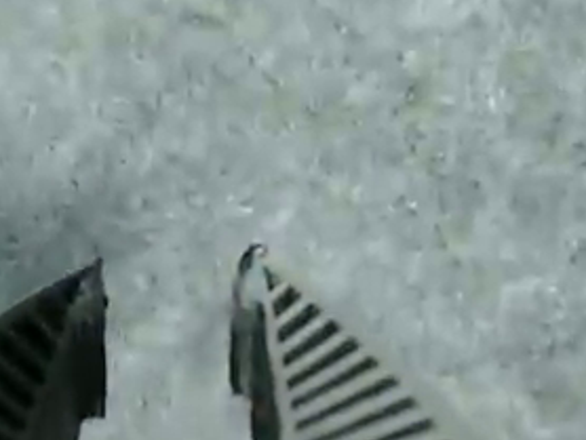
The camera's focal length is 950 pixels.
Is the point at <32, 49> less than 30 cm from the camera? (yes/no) yes
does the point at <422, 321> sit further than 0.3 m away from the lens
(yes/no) no
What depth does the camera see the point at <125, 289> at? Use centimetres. 16.0 cm
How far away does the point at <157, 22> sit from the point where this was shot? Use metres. 0.155 m
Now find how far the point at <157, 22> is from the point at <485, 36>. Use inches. 2.1 in
